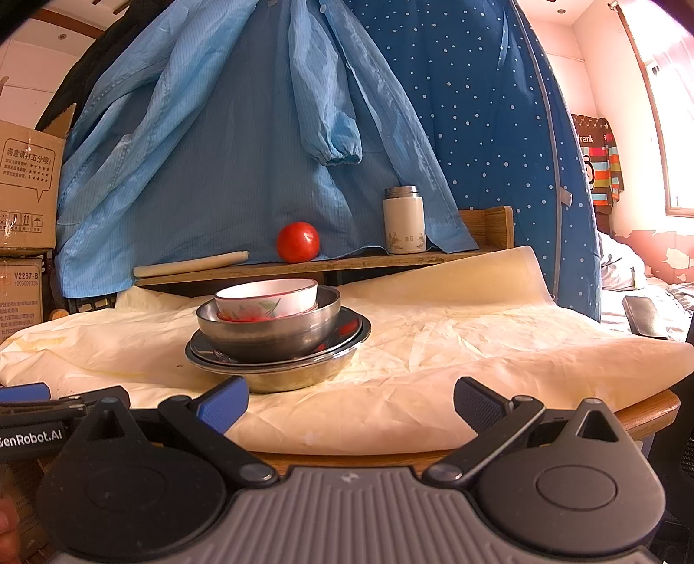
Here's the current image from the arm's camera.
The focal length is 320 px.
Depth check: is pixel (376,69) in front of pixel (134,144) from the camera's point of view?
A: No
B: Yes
A
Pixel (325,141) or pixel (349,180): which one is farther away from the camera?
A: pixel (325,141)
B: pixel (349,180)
B
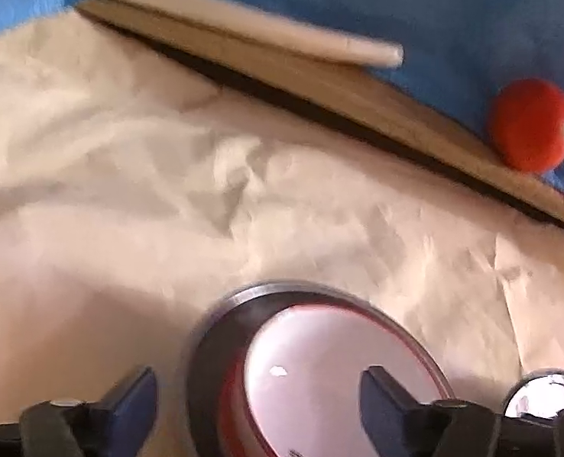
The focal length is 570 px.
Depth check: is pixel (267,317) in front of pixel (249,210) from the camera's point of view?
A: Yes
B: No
A
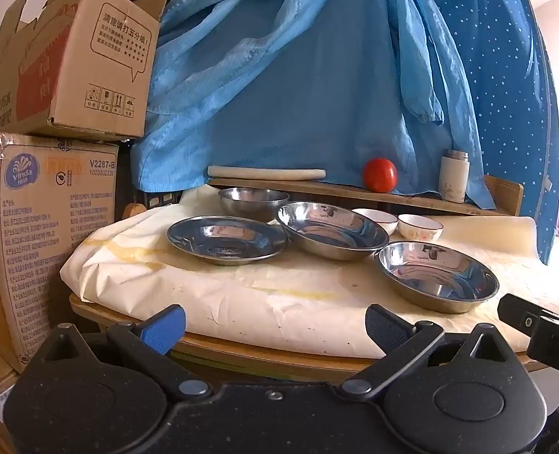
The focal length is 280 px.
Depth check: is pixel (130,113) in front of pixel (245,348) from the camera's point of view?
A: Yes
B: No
B
